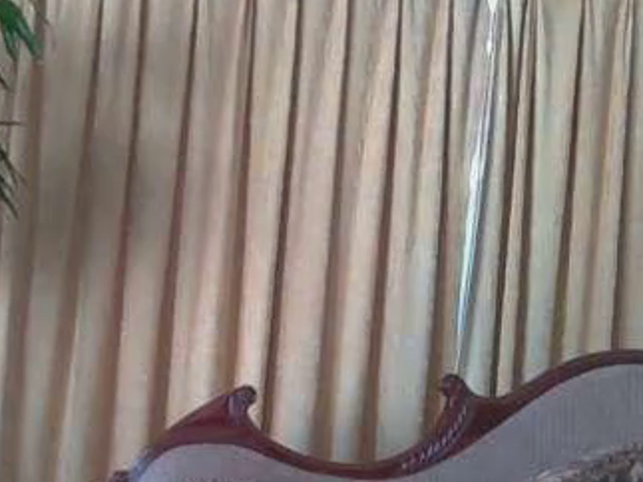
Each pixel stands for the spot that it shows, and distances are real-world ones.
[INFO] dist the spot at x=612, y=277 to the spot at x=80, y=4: 2.04 meters
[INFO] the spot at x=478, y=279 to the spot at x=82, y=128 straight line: 1.44 meters
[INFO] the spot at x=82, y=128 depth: 2.67 meters
